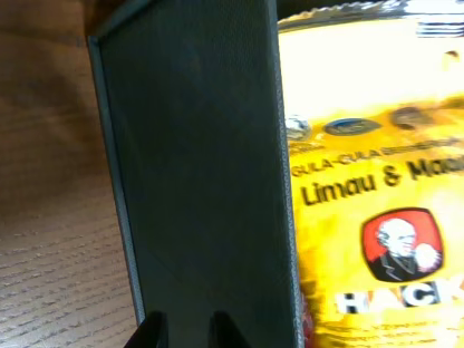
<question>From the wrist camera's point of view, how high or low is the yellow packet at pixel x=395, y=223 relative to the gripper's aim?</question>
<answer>Nudge it 1.6cm up.</answer>
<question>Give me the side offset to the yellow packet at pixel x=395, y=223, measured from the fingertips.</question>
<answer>Best guess: 6.7cm right.</answer>
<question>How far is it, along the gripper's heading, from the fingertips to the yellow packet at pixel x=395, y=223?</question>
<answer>2.8cm more.</answer>
